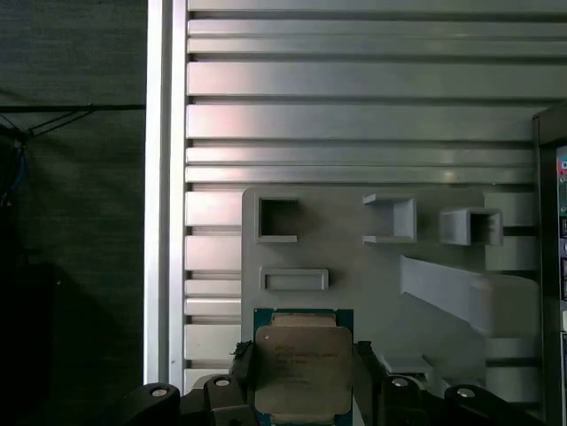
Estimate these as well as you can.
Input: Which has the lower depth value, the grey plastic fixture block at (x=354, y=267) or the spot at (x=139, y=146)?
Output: The grey plastic fixture block at (x=354, y=267).
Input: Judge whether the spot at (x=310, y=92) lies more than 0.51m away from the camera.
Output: No.
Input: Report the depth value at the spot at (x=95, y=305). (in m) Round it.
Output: Roughly 1.14m.
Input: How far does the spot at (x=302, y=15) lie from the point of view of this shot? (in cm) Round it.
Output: Roughly 32cm.
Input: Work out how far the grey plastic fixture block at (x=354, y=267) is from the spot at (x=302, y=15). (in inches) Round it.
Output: Roughly 9in.
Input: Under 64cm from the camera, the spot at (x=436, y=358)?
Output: Yes.
